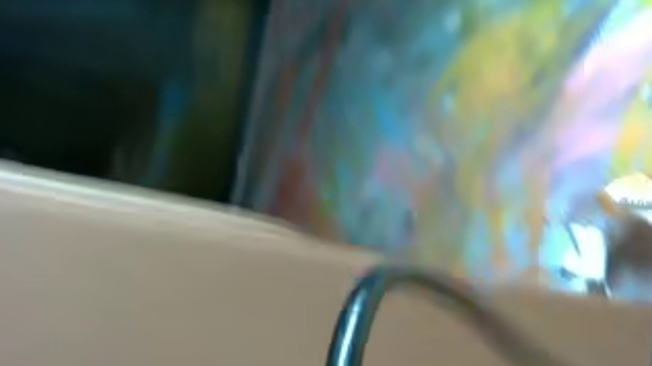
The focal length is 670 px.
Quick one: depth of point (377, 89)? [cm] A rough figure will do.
It's roughly 137 centimeters from the lens.
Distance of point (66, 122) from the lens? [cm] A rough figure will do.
228 centimeters or so.
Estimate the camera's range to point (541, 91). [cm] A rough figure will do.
Approximately 86 centimeters.
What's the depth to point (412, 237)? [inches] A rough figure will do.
Approximately 43 inches.
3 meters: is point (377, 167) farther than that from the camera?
no
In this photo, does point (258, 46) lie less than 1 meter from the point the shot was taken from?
no
